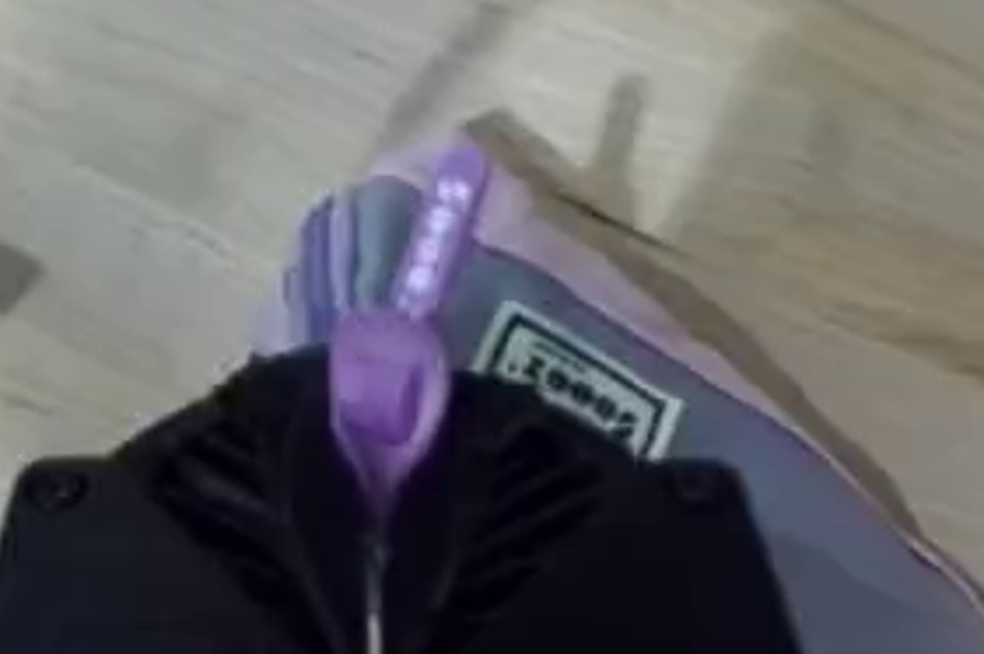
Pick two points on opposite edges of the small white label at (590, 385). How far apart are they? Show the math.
Real size ≈ 3.8 cm
Opposite edges: (487, 331), (672, 429)
Size in pixels = √((672 - 487)² + (429 - 331)²) = 209 px
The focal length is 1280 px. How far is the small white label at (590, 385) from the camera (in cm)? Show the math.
Depth = focal length · real size / size in pixels = 1280 · 3.8 / 209 = 23.3 cm
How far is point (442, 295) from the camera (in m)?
0.189
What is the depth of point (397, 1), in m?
0.309
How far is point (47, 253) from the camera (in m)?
0.343
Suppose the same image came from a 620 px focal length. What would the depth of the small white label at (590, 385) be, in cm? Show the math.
Depth = focal length · real size / size in pixels = 620 · 3.8 / 209 = 11.3 cm
